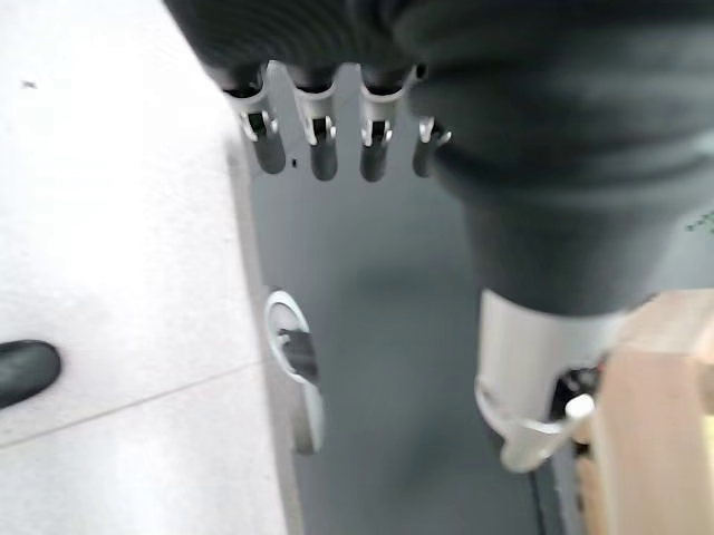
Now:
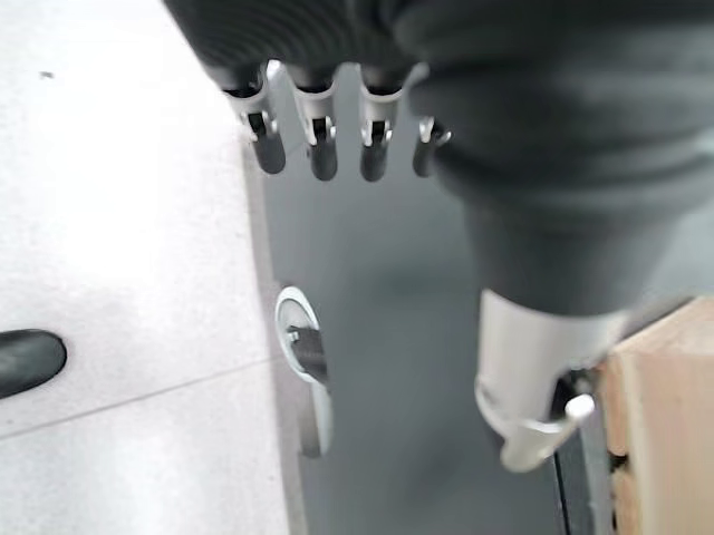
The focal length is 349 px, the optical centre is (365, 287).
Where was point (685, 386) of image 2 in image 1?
[637, 380]
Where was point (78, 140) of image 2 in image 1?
[64, 152]
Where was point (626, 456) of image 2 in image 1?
[588, 444]
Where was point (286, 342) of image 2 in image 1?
[276, 345]
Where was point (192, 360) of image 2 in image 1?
[185, 365]
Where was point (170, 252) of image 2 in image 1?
[159, 260]
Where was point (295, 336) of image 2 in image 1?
[285, 338]
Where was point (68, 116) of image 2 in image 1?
[53, 128]
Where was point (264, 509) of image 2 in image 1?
[261, 506]
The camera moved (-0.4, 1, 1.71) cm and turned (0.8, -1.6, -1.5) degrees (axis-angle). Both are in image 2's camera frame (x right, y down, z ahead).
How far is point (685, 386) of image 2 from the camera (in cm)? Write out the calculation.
In image 1: (637, 380)
Lens distortion: small
Corrected for the turn = (637, 380) rotated by (-0.8, 1.6, 1.5) degrees = (651, 395)
Disparity in x = 651 - 685 = -34 px
Pixels from centre = 651 - 365 = 286 px
Depth = (focal length * move right - pixels from centre * move ahead) / disparity = (349 * (-0.4) - 286 * 1.71) / (-34) = (-139.6 - 489.06) / (-34) = -628.66 / (-34) = 18.5 cm
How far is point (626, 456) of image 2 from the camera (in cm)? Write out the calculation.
In image 1: (588, 444)
Lens distortion: small
Corrected for the turn = (588, 444) rotated by (-0.8, 1.6, 1.5) degrees = (599, 459)
Disparity in x = 599 - 626 = -27 px
Pixels from centre = 599 - 365 = 234 px
Depth = (focal length * move right - pixels from centre * move ahead) / disparity = (349 * (-0.4) - 234 * 1.71) / (-27) = (-139.6 - 400.14) / (-27) = -539.74 / (-27) = 20.0 cm
